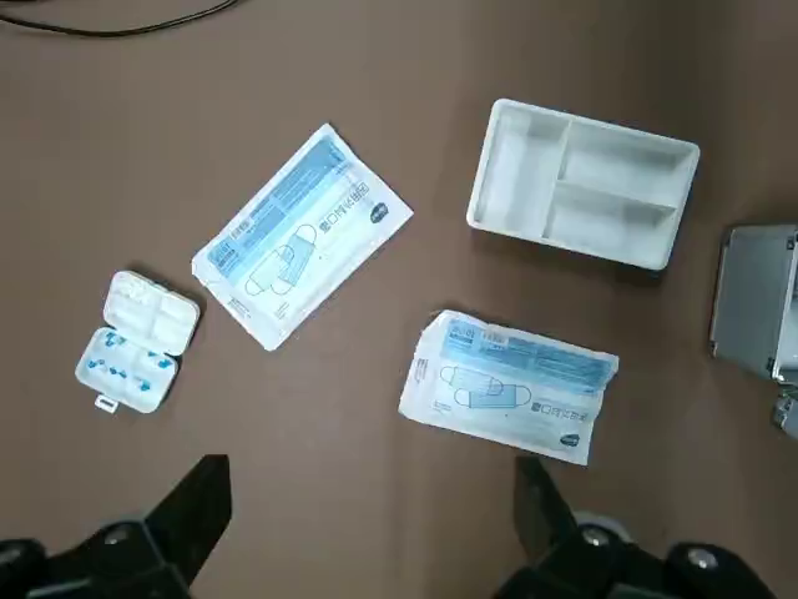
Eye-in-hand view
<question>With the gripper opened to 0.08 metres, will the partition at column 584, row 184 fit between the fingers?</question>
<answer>No.</answer>
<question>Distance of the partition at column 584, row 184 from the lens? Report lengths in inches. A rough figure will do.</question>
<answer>22 inches, roughly.</answer>
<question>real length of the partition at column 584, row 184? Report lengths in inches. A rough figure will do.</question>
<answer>I'd put the partition at column 584, row 184 at 9 inches.</answer>
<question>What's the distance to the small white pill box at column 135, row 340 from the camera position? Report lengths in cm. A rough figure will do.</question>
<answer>Maybe 60 centimetres.</answer>
